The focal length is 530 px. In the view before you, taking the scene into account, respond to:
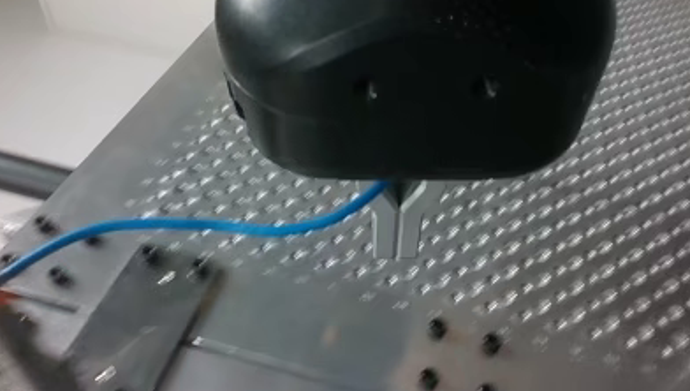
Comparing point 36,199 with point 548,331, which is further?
point 36,199

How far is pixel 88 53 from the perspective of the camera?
165.9 cm

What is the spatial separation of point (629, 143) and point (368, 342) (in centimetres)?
28.7

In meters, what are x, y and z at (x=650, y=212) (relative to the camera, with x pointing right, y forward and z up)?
(0.217, 0.378, -0.012)

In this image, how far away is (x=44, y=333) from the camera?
0.279 m

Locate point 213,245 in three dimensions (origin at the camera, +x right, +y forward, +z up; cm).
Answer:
(-8.0, 32.7, -3.1)

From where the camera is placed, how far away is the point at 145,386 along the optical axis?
0.848 ft

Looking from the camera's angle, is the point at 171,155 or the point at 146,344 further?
the point at 171,155

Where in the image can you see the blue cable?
(205,224)

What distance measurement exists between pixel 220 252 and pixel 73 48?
161.7 centimetres

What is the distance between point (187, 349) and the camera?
277 millimetres

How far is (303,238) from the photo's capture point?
33.7 centimetres

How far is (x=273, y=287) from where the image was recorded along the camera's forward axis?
31.0 centimetres

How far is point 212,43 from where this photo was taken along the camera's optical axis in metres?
0.491

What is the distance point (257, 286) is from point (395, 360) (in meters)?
0.089

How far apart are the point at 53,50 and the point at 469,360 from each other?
68.84 inches

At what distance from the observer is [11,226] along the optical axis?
0.349 m

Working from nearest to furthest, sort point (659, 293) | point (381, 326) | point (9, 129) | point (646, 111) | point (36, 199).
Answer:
point (381, 326) → point (659, 293) → point (36, 199) → point (646, 111) → point (9, 129)
